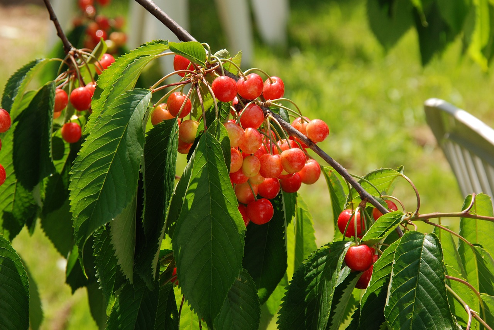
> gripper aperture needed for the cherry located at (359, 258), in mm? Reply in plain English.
To fit around the cherry located at (359, 258), the fingers should spread 20 mm.
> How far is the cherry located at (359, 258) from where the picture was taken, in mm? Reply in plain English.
The camera's distance to the cherry located at (359, 258) comes out to 508 mm.
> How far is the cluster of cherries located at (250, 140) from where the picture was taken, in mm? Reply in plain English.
Seen from the camera, the cluster of cherries located at (250, 140) lies at a depth of 508 mm.
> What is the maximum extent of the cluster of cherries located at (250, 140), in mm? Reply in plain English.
The longest side of the cluster of cherries located at (250, 140) is approximately 128 mm.
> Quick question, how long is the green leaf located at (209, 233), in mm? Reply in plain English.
Measured end to end, the green leaf located at (209, 233) is approximately 120 mm.
